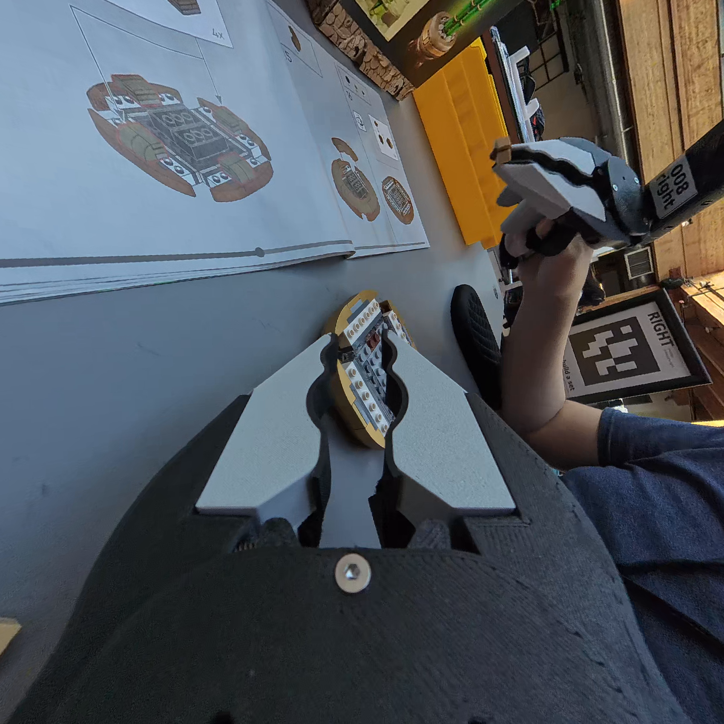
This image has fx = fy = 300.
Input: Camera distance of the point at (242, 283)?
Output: Somewhere near 14.1 centimetres.
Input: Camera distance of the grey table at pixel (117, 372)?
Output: Somewhere near 9.6 centimetres.
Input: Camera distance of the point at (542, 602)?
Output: Somewhere near 4.7 centimetres.
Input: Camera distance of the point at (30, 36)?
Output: Somewhere near 9.5 centimetres.
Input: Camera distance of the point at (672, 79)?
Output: Somewhere near 460.9 centimetres.
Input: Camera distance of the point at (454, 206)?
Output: Somewhere near 52.8 centimetres.
